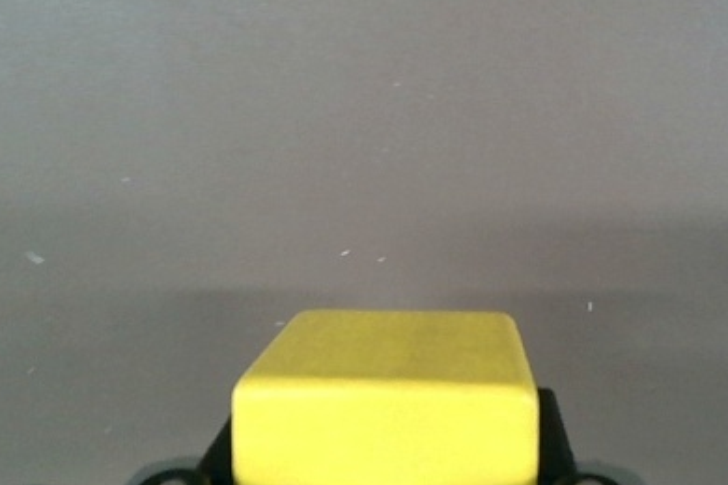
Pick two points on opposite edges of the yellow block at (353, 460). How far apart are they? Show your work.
Physical size ≈ 5.0 cm
Edges: (234, 460), (536, 460)
Apparent size = 536 - 234 = 302 px
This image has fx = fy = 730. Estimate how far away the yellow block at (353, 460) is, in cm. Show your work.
Distance from the camera = focal length · physical size / apparent size = 730 · 5.0 / 302 = 12.1 cm
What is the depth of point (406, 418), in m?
0.116
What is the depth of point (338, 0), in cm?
25.2
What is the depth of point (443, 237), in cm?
26.1
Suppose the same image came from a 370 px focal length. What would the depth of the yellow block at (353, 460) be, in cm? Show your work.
Distance from the camera = focal length · physical size / apparent size = 370 · 5.0 / 302 = 6.1 cm
